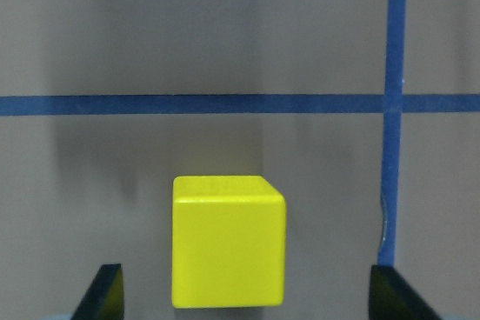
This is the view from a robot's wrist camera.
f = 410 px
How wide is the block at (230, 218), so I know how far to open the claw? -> 5.0 centimetres
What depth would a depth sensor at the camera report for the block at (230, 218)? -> 17.7 centimetres
